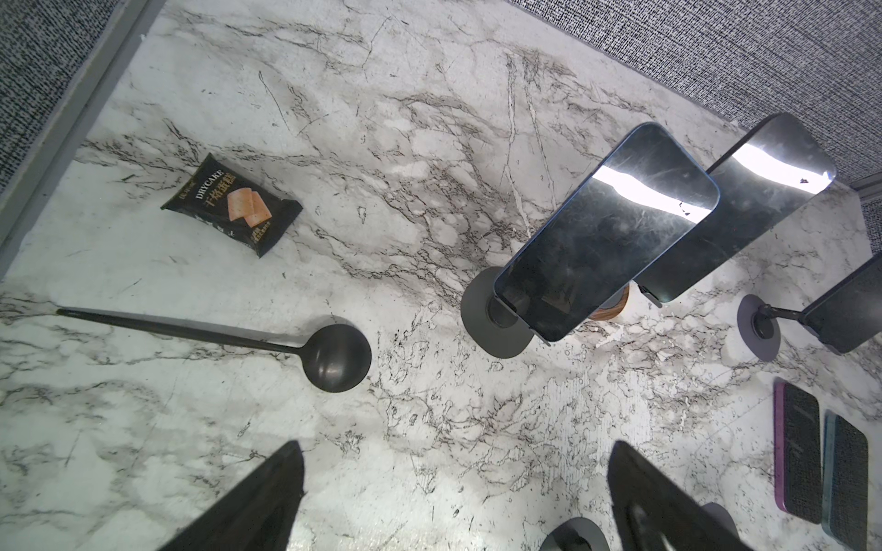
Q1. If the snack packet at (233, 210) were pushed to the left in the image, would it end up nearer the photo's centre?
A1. no

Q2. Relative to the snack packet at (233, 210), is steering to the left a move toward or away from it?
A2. toward

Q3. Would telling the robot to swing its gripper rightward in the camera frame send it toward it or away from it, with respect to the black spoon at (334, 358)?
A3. away from it

